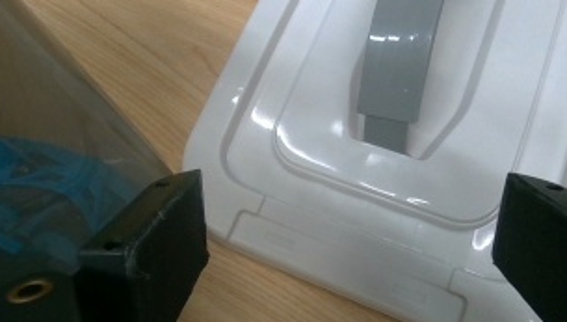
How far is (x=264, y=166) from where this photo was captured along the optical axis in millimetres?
175

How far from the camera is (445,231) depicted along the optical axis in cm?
15.0

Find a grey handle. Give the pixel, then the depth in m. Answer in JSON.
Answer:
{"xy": [404, 47], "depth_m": 0.147}

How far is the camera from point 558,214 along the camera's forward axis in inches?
2.95

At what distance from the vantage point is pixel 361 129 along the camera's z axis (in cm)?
17.1

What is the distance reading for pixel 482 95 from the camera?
16.7cm

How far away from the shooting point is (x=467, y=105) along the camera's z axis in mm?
166

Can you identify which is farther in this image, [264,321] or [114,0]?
[114,0]

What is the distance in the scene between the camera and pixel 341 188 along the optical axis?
0.538ft

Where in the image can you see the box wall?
(28, 114)

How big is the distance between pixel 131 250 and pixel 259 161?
0.366 feet

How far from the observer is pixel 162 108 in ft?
0.676

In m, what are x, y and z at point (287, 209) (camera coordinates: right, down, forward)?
(0.002, 0.020, 0.165)

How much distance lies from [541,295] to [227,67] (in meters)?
0.159

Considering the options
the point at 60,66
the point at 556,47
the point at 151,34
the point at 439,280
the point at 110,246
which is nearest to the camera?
the point at 110,246

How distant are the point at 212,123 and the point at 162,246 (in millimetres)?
114

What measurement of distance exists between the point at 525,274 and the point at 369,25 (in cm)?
14.5

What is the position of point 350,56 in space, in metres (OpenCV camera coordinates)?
(0.032, -0.049, 0.191)

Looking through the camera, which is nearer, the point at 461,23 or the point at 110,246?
the point at 110,246
